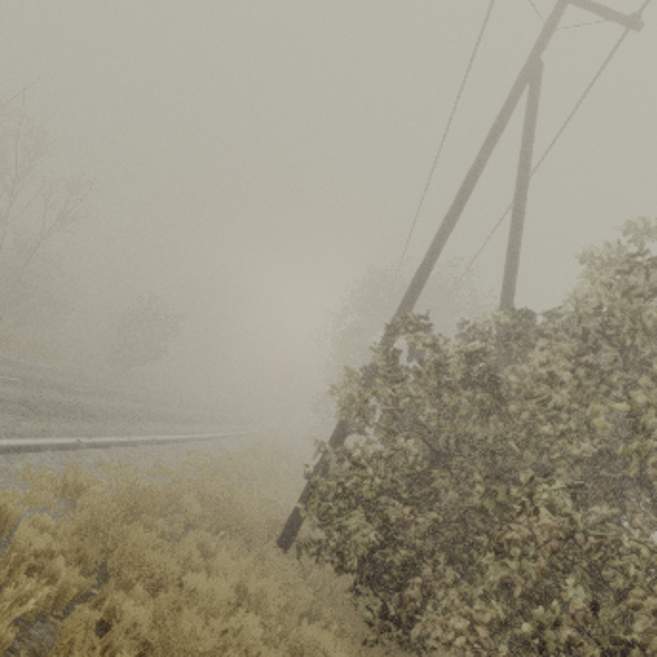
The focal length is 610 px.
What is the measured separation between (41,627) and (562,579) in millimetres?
5078

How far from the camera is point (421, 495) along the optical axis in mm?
8548

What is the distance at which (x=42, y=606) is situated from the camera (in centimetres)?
508

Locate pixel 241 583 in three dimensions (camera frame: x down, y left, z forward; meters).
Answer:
(3.53, 1.22, 8.08)

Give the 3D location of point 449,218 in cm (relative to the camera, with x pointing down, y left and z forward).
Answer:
(-202, -216, 1229)

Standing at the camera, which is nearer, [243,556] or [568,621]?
[568,621]

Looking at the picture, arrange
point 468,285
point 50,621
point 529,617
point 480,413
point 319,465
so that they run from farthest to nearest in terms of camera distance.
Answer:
point 468,285 → point 319,465 → point 480,413 → point 529,617 → point 50,621

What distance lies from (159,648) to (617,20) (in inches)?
528

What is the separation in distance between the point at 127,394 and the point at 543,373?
2162 centimetres

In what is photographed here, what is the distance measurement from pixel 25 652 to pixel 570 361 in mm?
6373

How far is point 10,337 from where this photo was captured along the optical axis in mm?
24719

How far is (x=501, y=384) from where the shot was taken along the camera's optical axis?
8.97 meters

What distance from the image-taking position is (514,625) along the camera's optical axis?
24.7ft

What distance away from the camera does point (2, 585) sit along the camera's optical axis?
514 cm

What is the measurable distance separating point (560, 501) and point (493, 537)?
0.79 metres

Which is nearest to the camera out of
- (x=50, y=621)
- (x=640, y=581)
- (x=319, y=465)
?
(x=50, y=621)

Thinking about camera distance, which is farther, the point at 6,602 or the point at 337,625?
the point at 337,625

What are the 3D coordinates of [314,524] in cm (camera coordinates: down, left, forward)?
(291, 26, 889)

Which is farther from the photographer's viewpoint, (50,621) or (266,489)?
(266,489)

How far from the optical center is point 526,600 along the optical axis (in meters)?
7.30

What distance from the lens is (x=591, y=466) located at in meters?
8.31

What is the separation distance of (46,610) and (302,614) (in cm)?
462
